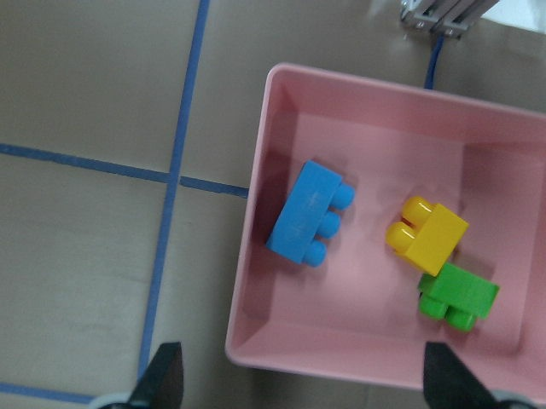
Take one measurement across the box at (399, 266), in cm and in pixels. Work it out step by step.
Physical size ~ 24.3 cm
Opposite edges: (383, 384), (425, 91)
Size in the image = sqrt((425 - 383)**2 + (384 - 91)**2) = 296 px
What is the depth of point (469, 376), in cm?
11.7
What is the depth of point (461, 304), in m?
0.402
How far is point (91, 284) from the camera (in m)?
0.409
